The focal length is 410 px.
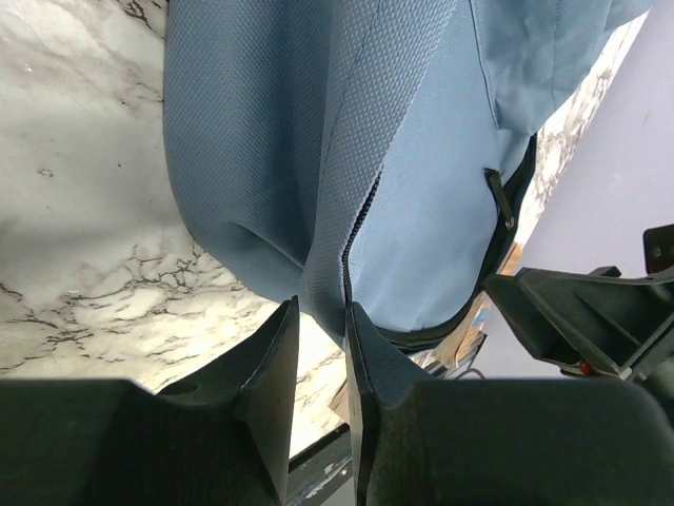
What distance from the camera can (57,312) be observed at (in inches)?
5.37

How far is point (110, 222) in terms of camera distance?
0.446 ft

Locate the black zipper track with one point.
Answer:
(358, 227)

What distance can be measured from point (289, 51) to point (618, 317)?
0.839 feet

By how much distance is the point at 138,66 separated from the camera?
0.394 ft

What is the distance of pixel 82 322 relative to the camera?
145 millimetres

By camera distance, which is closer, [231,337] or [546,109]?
[231,337]

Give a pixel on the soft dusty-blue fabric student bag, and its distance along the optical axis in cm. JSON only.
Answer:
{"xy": [421, 158], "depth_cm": 24.4}

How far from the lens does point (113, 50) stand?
0.11 metres

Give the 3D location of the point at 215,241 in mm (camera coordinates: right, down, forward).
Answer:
(-51, -7, 168)

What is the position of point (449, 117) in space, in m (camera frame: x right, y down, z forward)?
(0.066, -0.086, 0.251)

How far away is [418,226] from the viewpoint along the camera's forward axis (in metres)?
0.26

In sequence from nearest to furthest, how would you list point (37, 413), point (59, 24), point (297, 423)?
point (37, 413), point (59, 24), point (297, 423)

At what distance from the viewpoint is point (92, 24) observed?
0.351ft

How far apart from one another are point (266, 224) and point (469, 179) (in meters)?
0.19

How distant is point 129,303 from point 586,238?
0.80 metres

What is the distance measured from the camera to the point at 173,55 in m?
0.12

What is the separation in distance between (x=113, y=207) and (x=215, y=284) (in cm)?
6.4

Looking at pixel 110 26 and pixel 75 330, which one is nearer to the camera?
pixel 110 26
